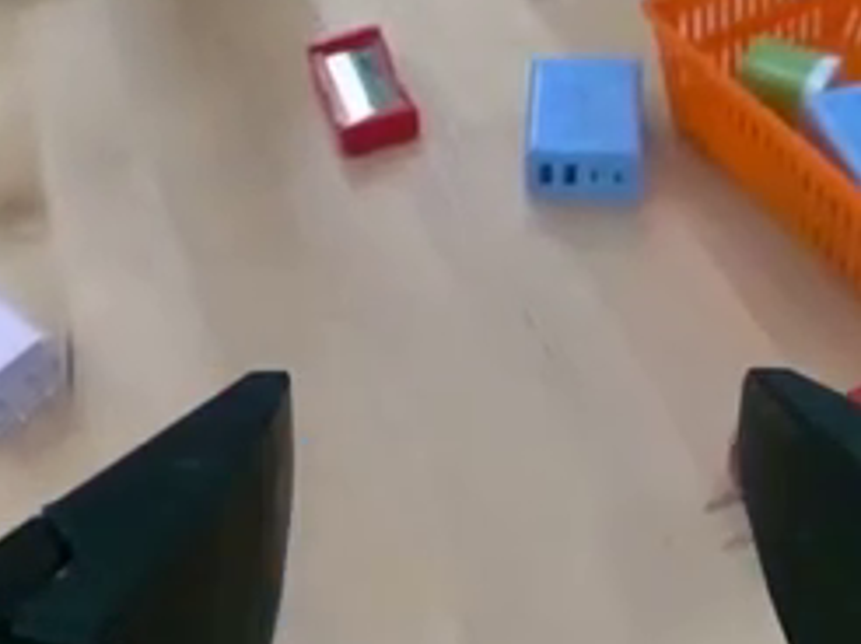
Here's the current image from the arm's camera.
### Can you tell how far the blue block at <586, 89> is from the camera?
approx. 45.7cm

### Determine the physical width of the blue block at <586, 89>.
approx. 4.5cm

